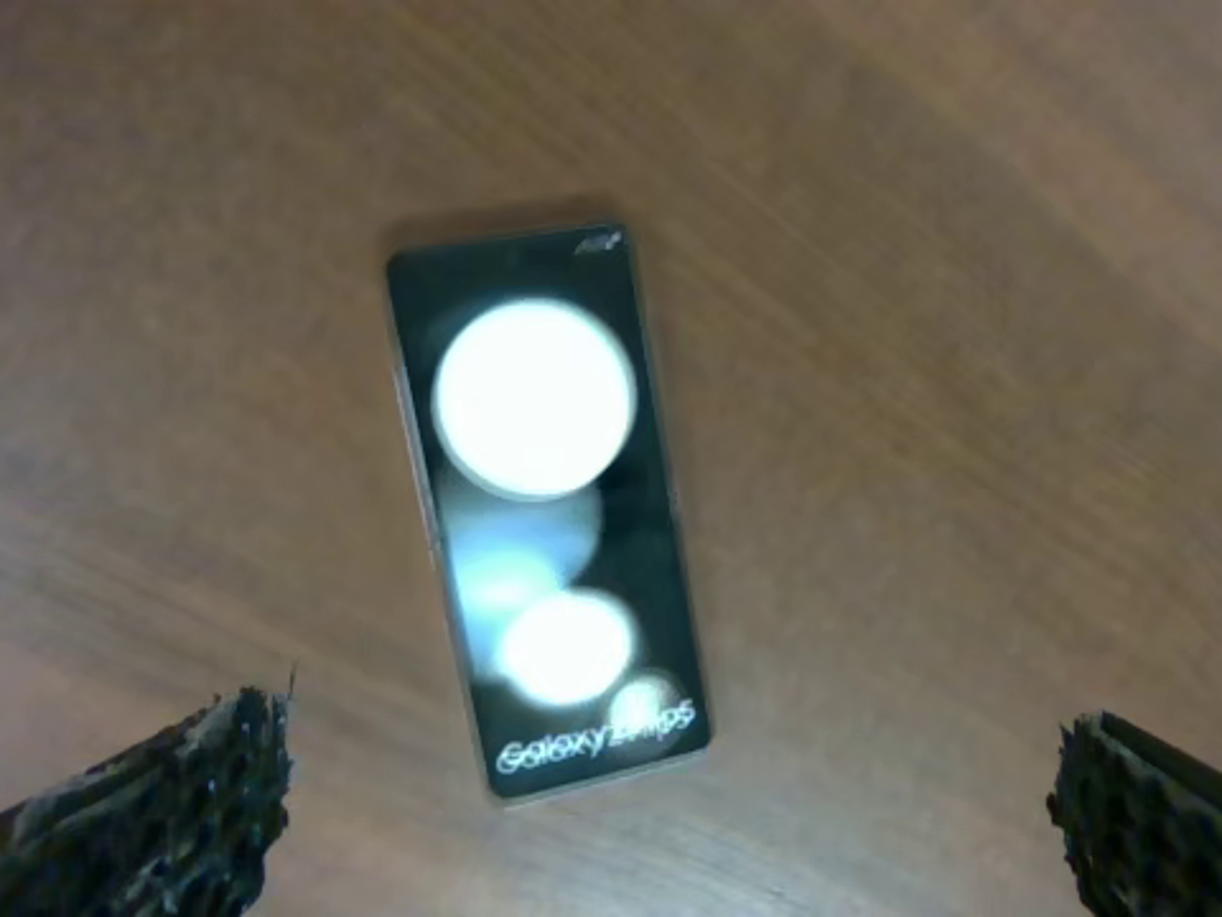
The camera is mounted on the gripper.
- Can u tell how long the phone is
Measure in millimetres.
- 164 mm.
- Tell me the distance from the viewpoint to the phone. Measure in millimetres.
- 240 mm.
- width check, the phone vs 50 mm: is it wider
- Yes.
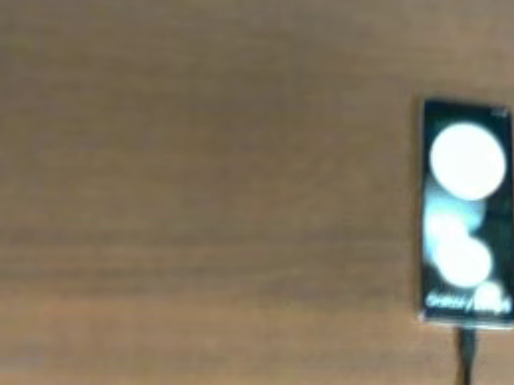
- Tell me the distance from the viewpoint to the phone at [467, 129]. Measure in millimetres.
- 481 mm.
